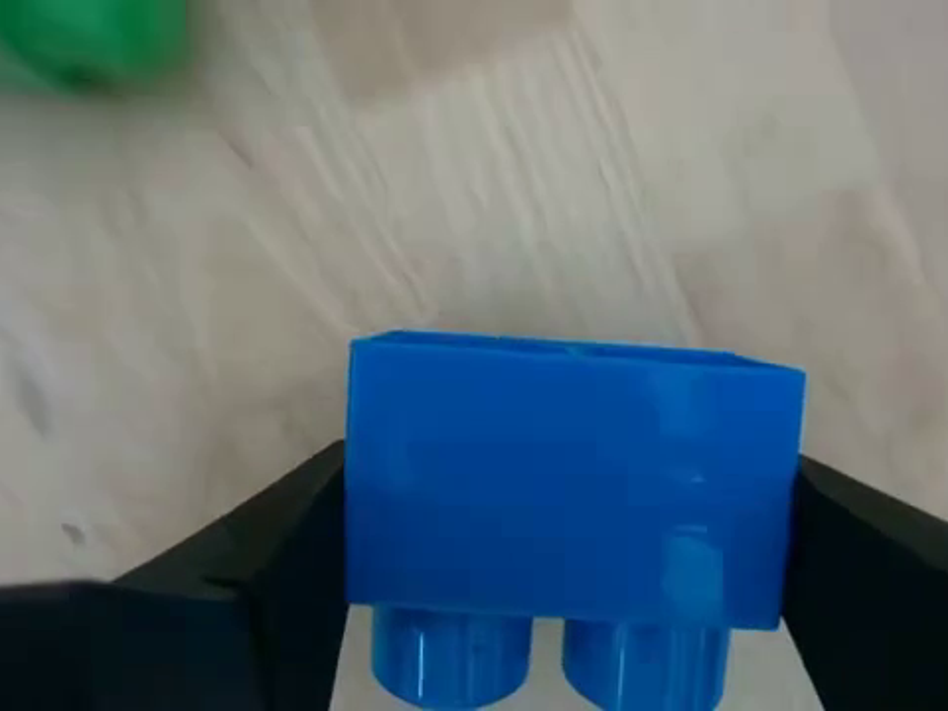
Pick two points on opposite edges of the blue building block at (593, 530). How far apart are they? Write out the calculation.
Real size ~ 5.9 cm
Edge pixels: (346, 516), (788, 541)
Apparent size = sqrt((788 - 346)**2 + (541 - 516)**2) = 443 px
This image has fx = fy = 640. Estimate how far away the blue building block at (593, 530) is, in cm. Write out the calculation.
Distance from the camera = focal length * real size / apparent size = 640 * 5.9 / 443 = 8.5 cm
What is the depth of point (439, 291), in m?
0.126
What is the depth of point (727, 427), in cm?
8.3
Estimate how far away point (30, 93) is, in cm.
12.5
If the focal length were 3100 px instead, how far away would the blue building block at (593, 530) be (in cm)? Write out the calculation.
Distance from the camera = focal length * real size / apparent size = 3100 * 5.9 / 443 = 41.3 cm
